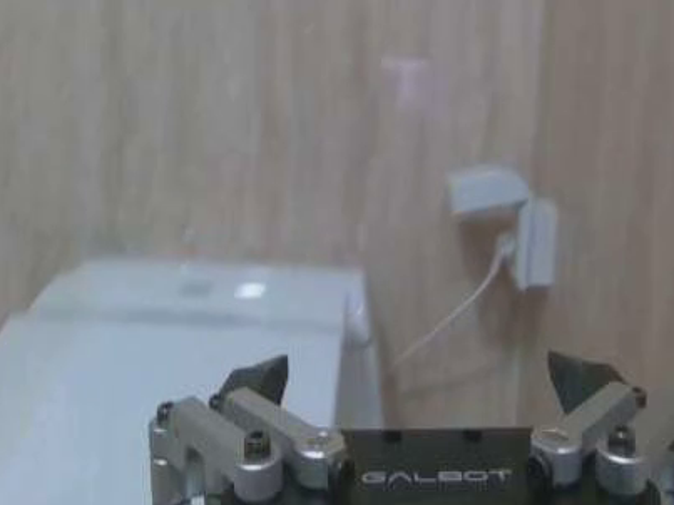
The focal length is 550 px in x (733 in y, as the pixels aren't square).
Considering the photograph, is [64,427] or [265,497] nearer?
[265,497]

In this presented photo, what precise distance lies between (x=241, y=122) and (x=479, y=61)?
0.407m

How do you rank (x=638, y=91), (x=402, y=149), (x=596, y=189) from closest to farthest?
(x=638, y=91)
(x=596, y=189)
(x=402, y=149)

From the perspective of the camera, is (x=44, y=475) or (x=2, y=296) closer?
(x=44, y=475)

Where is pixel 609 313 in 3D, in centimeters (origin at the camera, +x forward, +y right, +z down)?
(57.6, 30.4, 5.1)

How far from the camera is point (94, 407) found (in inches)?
22.88

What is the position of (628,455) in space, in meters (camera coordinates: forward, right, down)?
(0.122, 0.068, 0.036)

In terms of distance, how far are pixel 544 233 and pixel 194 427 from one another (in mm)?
710

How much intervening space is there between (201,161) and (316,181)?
0.639 ft

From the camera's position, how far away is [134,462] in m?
0.526

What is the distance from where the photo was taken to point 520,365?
0.906m

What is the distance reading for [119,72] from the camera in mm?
923

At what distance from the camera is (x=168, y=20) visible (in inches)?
35.65

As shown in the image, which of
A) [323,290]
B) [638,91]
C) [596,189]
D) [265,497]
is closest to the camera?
[265,497]

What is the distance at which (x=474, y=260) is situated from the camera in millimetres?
913

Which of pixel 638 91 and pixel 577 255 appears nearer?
pixel 638 91

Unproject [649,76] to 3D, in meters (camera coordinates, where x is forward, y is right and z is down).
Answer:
(0.493, 0.308, -0.130)

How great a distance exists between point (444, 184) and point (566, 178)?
23.0 centimetres

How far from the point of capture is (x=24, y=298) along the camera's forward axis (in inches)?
38.35

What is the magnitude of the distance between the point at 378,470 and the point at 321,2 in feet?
2.724

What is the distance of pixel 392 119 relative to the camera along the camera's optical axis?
0.903m

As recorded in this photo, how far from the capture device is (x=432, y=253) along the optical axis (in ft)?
3.022

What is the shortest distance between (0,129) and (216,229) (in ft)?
1.228
